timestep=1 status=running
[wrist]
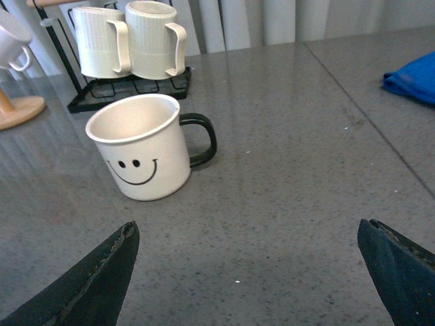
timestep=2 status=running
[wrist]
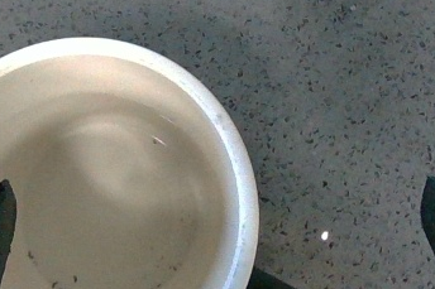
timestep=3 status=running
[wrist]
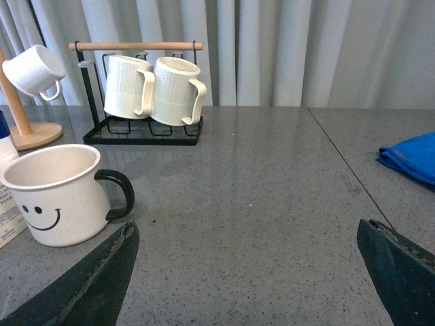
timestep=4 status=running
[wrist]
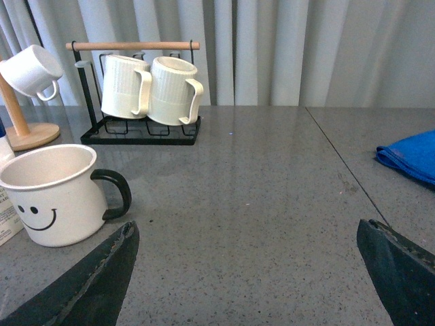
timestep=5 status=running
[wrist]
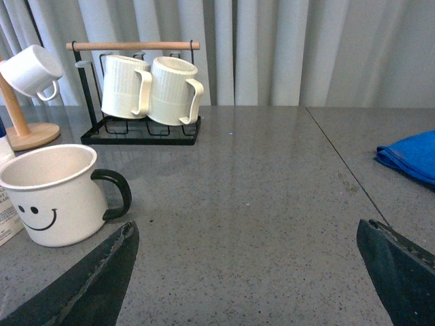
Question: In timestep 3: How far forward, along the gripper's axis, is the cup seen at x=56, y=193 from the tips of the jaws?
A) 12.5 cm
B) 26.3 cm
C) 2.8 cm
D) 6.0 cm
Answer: A

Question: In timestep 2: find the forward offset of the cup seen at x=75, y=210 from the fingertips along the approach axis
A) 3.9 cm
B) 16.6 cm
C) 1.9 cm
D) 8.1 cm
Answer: D

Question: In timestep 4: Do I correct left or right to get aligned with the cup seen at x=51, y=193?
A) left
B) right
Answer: A

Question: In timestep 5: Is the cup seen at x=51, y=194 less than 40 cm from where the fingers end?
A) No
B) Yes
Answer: B

